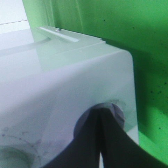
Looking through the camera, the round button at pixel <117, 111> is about 109mm away.
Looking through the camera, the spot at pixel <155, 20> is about 98mm away.
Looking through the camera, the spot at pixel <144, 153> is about 70mm away.
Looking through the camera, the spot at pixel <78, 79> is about 96mm away.
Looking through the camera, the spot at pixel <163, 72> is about 105mm away.
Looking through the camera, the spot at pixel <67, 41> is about 162mm away.
